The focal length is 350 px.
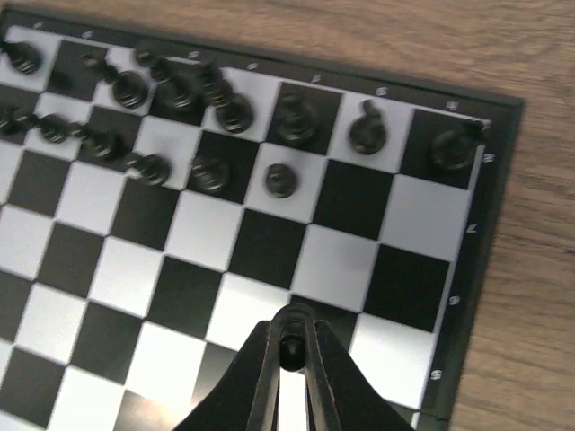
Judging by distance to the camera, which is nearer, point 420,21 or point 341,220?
point 341,220

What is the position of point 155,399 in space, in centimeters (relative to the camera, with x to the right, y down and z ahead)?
(-6.0, 8.5, 16.0)

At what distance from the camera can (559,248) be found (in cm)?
15.8

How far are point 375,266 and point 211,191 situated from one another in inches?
3.27

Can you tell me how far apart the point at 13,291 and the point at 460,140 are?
219mm

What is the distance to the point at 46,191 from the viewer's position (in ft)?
0.592

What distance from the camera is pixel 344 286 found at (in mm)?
154

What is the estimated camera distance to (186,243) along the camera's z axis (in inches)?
6.54

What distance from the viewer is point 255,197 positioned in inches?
6.45

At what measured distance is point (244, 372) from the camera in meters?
0.064

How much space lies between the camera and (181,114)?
0.571ft

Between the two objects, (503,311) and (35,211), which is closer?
(503,311)

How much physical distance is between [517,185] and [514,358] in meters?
0.079

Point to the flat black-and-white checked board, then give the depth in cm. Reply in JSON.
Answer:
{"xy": [261, 247], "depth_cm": 16.1}

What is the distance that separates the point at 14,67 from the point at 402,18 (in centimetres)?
20.6

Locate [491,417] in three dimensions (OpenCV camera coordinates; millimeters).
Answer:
(92, 90, 155)

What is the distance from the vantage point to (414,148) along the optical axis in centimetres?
15.6

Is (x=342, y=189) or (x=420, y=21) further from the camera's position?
(x=420, y=21)
